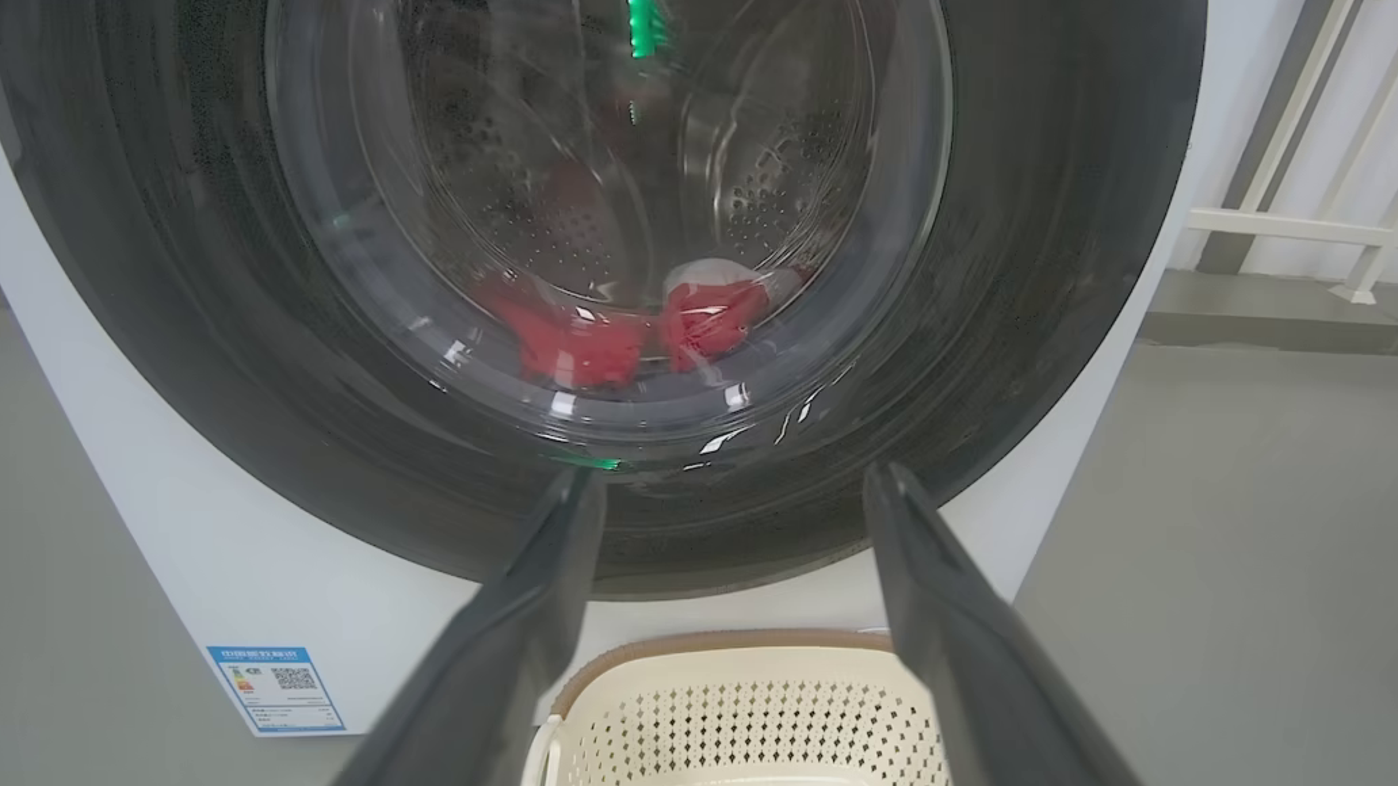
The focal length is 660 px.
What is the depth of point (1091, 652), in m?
0.70
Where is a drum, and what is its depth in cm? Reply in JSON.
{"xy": [589, 212], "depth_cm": 39.6}
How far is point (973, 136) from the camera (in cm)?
29.7
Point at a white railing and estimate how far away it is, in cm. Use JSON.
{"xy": [1394, 239], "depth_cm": 145.5}
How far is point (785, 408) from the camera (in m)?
0.40
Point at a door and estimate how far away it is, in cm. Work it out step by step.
Pixel: (1031, 244)
Opposite edges: (56, 250), (1150, 250)
Span in pixels = 1150 − 56 = 1094 px
Real span ≈ 49.5 cm
Distance from the camera = focal length × real span ÷ span in pixels = 660 × 49.5 ÷ 1094 = 29.9 cm
